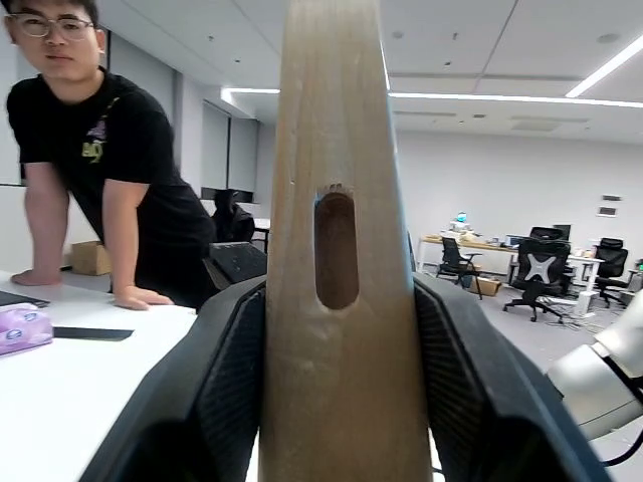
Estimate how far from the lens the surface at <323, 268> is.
8.4 cm
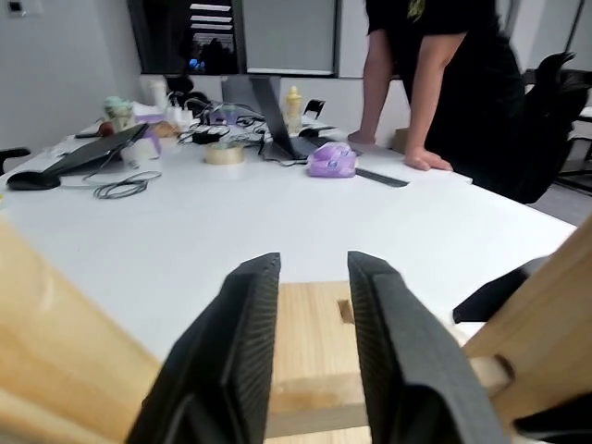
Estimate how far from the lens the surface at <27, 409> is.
7.4 cm
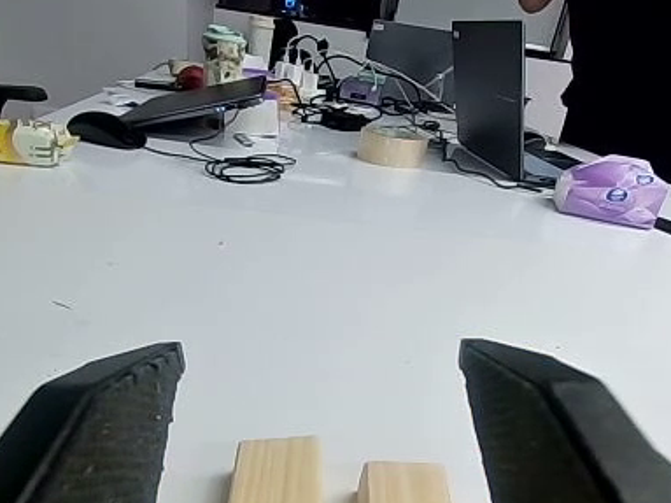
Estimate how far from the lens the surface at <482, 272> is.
49.8 cm
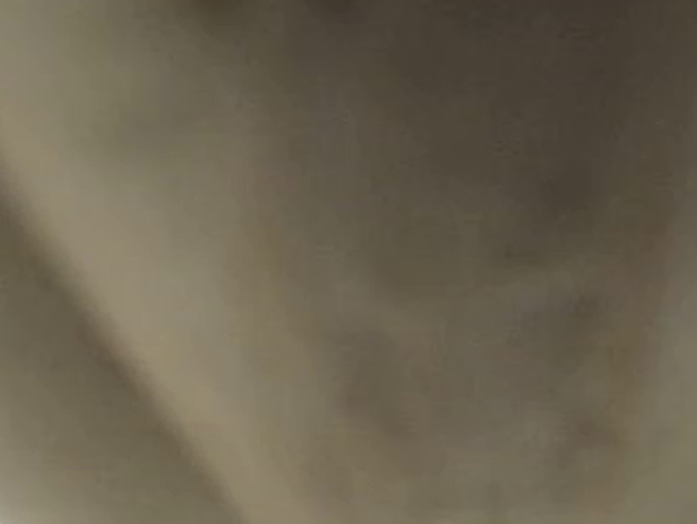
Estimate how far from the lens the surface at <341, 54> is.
4.4 cm
